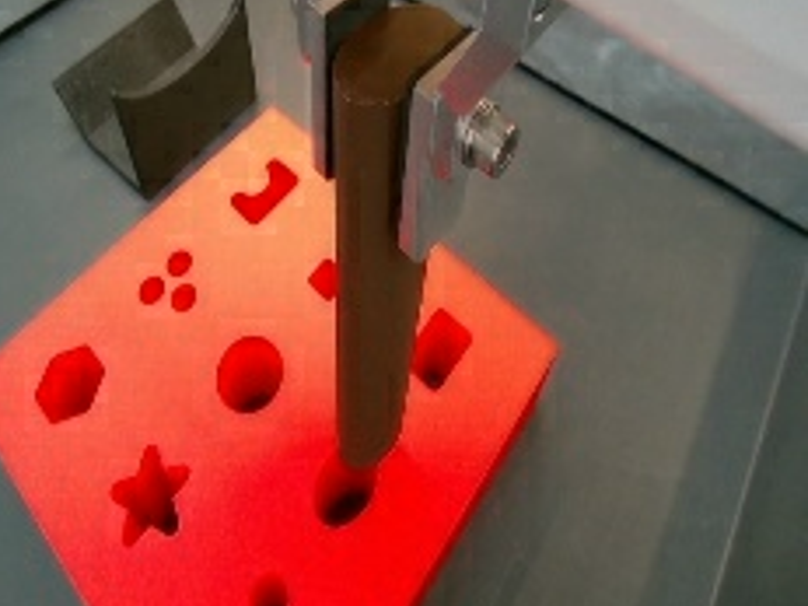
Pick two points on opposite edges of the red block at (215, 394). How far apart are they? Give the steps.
Actual span ≈ 22.5 cm
Edges: (93, 271), (419, 598)
Apparent span = sqrt((419 - 93)^2 + (598 - 271)^2) = 462 px
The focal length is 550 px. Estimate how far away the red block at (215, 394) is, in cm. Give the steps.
Distance from the camera = focal length * actual span / apparent span = 550 * 22.5 / 462 = 26.8 cm
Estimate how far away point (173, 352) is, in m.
0.295
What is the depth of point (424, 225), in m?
0.132
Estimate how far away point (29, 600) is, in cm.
28.4
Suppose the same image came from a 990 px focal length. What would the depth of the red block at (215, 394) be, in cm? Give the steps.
Distance from the camera = focal length * actual span / apparent span = 990 * 22.5 / 462 = 48.2 cm
